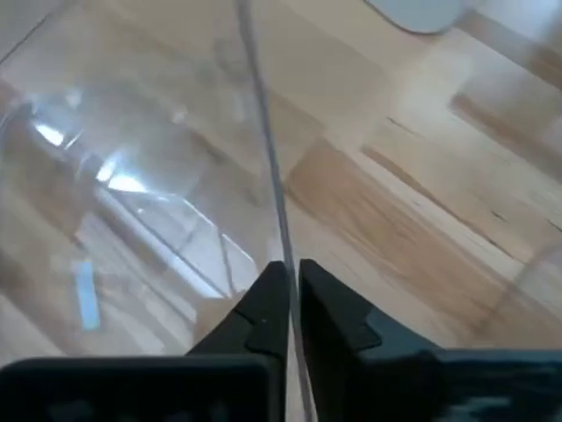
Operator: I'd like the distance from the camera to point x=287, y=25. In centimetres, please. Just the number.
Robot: 21.3
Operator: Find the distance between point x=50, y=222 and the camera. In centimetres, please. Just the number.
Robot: 19.6
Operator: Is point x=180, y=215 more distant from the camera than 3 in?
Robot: Yes.
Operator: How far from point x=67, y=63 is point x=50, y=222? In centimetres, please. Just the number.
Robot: 9.3
